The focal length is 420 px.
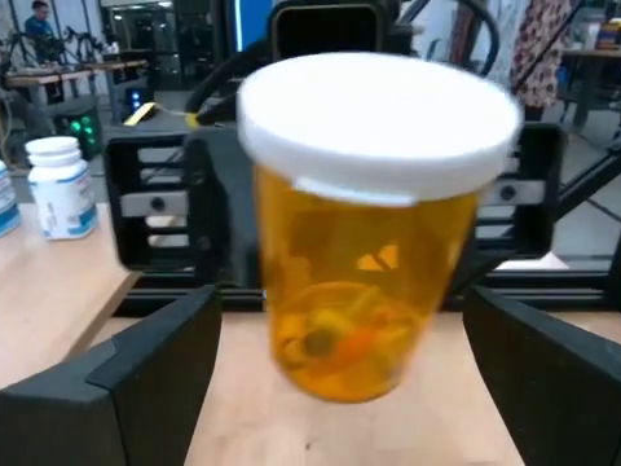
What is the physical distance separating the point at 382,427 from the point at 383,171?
1.174 feet

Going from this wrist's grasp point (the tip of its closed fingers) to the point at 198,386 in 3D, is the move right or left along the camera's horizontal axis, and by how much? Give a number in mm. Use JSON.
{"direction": "left", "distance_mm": 33}

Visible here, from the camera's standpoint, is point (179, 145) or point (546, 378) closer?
point (546, 378)

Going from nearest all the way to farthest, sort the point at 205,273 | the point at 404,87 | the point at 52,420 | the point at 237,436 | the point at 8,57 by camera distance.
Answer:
the point at 52,420 → the point at 404,87 → the point at 205,273 → the point at 237,436 → the point at 8,57

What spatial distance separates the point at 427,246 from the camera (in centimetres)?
6.7

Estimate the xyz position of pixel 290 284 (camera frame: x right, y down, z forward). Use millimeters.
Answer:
(-4, 10, 81)

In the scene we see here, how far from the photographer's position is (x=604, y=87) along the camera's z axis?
431.8cm

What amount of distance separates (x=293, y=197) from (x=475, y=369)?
42.7 centimetres

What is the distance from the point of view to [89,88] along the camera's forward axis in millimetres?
4652

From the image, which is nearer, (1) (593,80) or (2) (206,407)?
(2) (206,407)

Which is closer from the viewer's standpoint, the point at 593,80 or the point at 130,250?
the point at 130,250

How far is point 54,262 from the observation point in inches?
13.02

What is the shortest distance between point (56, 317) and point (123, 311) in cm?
26.1

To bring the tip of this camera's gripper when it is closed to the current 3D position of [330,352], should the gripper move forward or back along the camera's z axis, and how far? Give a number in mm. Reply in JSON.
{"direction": "back", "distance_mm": 22}

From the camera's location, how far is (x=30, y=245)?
0.36 meters

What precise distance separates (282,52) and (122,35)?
18.369 ft

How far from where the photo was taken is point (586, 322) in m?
0.50

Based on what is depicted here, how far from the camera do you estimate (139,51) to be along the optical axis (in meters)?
4.93

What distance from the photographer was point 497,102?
0.229ft

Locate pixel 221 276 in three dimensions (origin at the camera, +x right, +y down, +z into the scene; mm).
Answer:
(-35, 17, 162)

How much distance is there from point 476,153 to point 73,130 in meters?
4.71

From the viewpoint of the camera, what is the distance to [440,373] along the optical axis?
424 millimetres

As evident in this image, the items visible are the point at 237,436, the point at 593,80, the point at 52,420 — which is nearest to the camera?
the point at 52,420

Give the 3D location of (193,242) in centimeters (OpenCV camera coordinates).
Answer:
(-4.5, 0.4, 16.0)

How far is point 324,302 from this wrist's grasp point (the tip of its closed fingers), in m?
0.03

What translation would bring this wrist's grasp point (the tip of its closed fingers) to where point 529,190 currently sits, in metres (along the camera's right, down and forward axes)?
(0.080, -0.037, 0.059)
